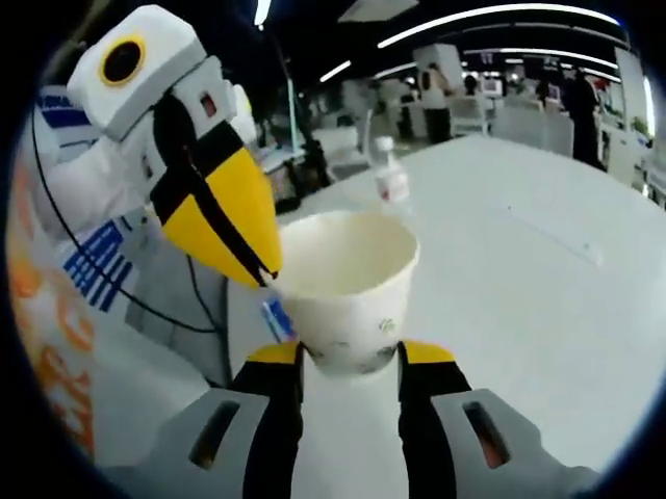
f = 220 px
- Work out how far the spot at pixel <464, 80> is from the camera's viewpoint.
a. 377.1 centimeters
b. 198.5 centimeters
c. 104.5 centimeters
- b.
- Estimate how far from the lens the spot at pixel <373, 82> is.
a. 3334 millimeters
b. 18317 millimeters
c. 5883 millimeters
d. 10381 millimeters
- a.
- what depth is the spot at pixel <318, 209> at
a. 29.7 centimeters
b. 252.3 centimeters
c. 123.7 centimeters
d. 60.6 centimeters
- d.
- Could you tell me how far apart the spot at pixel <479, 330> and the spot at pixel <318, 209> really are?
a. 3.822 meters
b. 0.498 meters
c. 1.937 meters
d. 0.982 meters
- b.
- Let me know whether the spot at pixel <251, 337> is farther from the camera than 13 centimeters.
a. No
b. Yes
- b.
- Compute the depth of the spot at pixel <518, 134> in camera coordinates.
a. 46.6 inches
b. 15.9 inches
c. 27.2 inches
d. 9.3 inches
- c.
